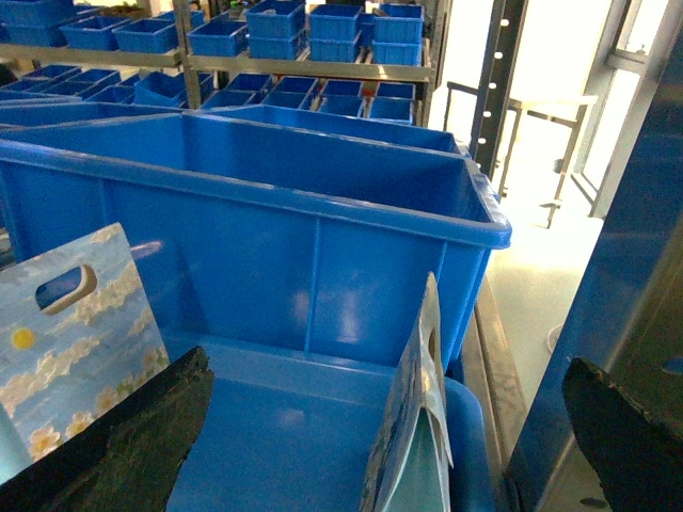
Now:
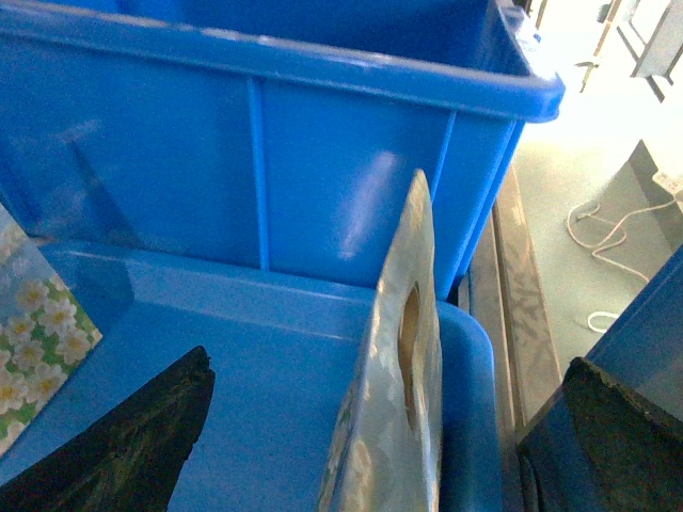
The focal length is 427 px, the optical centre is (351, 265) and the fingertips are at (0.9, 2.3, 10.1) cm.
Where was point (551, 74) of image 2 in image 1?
[506, 219]
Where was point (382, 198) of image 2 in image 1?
[398, 298]
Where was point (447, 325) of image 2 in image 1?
[446, 392]
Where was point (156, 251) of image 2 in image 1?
[218, 335]
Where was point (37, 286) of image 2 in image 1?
[153, 352]
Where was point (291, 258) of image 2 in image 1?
[327, 343]
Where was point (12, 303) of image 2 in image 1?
[139, 363]
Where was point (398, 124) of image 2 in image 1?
[410, 248]
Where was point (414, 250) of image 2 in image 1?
[432, 312]
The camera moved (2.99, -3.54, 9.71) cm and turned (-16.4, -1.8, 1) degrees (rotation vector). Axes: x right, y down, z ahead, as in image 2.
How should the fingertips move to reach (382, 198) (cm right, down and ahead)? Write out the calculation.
Match in image 1: (398, 298)
Lens distortion: small
Corrected for the turn = (398, 298) rotated by (16.4, 1.8, -1) degrees = (412, 173)
Shift in x = 412 − 382 = 30 px
Pixels from centre = 412 − 351 = 61 px
Depth = (focal length × move right − pixels from centre × move ahead) / shift = (427 × 2.99 − 61 × 9.71) / 30 = (1276.73 − 592.31) / 30 = 684.42 / 30 = 22.8 cm
Right of the camera = (x − centre x) × depth / focal length = (382 − 351) × 22.8 / 427 = 1.7 cm
Down from the camera = (y − centre y) × depth / focal length = (198 − 265) × 22.8 / 427 = -3.6 cm
From the fingertips = (right, down, depth) − fingertips = (1.7, -3.6, 22.8) − (0.9, 2.3, 10.1) = (0.8, -5.9, 12.7) cm
Between the fingers? no
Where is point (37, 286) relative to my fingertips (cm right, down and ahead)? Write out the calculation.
Match in image 1: (153, 352)
Lens distortion: small
Corrected for the turn = (153, 352) rotated by (16.4, 1.8, -1) degrees = (173, 231)
Shift in x = 173 − 37 = 136 px
Pixels from centre = 173 − 351 = -178 px
Depth = (focal length × move right − pixels from centre × move ahead) / shift = (427 × 2.99 − (-178) × 9.71) / 136 = (1276.73 − (-1728.38)) / 136 = 3005.11 / 136 = 22.1 cm
Right of the camera ≈ -16.5 cm
Down from the camera ≈ 1.1 cm
From the fingertips = (right, down, depth) − fingertips = (-16.5, 1.1, 22.1) − (0.9, 2.3, 10.1) = (-17.4, -1.2, 12.0) cm
Between the fingers? no
